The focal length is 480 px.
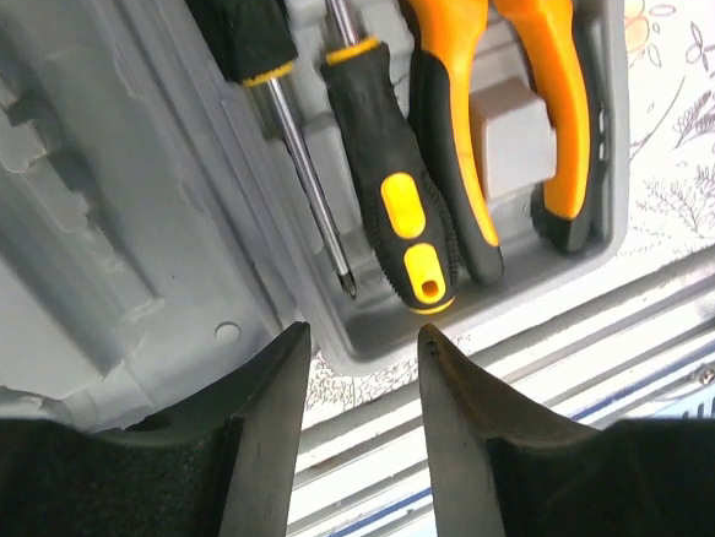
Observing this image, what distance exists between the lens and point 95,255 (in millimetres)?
146

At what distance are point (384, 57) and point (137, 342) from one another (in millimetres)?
121

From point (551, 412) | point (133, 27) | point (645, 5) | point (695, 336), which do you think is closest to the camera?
point (551, 412)

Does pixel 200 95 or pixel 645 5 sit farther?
pixel 645 5

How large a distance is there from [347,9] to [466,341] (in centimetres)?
13.8

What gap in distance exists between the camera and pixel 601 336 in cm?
22.6

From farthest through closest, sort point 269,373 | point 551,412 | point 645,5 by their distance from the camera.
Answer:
point 645,5 → point 269,373 → point 551,412

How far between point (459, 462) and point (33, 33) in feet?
0.452

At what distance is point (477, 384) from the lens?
0.094 m

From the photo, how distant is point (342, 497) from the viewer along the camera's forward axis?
0.226 meters

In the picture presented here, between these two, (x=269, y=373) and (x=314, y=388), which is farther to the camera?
(x=314, y=388)

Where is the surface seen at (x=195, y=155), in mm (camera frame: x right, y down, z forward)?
(-46, -32, 137)

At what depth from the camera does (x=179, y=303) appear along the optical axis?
0.512 feet

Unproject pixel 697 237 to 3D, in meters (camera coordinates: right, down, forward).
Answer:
(0.158, -0.015, 0.215)

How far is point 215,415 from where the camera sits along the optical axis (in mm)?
79

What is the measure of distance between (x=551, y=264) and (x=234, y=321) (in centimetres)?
11.5

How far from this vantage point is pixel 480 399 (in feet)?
0.282

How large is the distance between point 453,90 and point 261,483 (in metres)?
0.106

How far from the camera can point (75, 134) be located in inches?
5.20

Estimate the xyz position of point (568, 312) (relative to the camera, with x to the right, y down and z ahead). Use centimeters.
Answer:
(9.6, 2.0, 21.4)

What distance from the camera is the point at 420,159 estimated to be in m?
0.134

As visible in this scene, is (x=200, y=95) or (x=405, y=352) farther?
(x=405, y=352)

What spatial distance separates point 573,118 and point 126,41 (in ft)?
0.414
